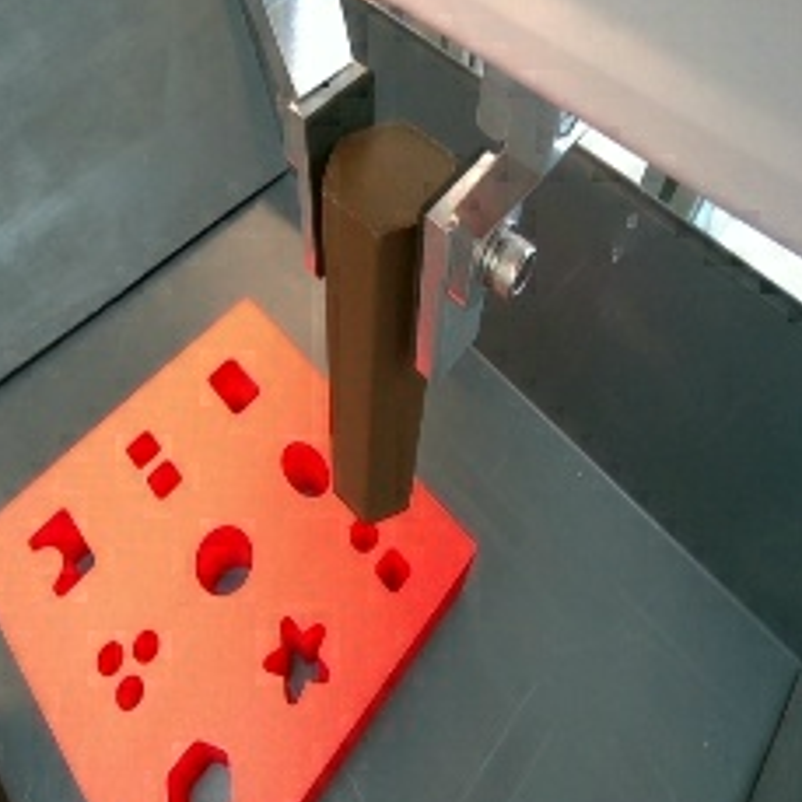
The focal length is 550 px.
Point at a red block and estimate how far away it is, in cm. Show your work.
Location: (239, 625)
Edge pixels: (71, 448), (343, 750)
Size in pixels = sqrt((343 - 71)^2 + (750 - 448)^2) = 406 px
Real size ≈ 23.2 cm
Distance = focal length * real size / size in pixels = 550 * 23.2 / 406 = 31.4 cm
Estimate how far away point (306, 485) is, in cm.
39.6
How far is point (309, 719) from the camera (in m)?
0.299
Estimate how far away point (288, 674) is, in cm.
34.9
